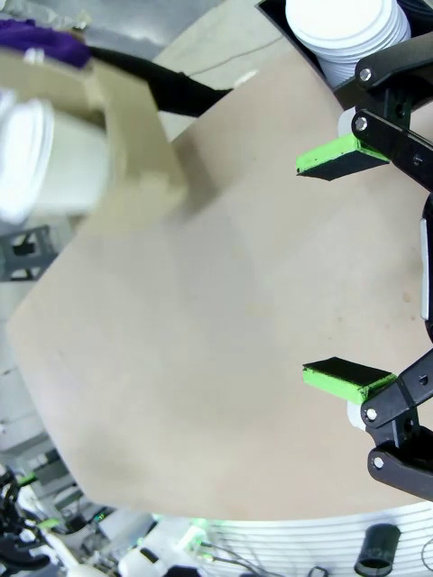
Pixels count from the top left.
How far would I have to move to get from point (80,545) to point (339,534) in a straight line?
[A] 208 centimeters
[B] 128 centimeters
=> [A]
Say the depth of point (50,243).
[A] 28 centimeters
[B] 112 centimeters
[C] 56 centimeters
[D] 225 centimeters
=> [D]
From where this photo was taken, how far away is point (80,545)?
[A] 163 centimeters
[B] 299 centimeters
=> [A]
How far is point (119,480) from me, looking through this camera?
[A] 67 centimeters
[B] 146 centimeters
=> [A]
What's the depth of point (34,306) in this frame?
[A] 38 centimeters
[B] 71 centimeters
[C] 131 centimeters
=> [B]
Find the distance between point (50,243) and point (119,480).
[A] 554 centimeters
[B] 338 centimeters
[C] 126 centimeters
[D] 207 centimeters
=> [D]
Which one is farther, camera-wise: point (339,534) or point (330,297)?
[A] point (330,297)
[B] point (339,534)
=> [B]
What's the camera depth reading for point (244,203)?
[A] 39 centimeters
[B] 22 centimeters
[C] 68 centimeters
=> [A]
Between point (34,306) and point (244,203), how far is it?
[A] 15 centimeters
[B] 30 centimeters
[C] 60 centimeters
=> [C]
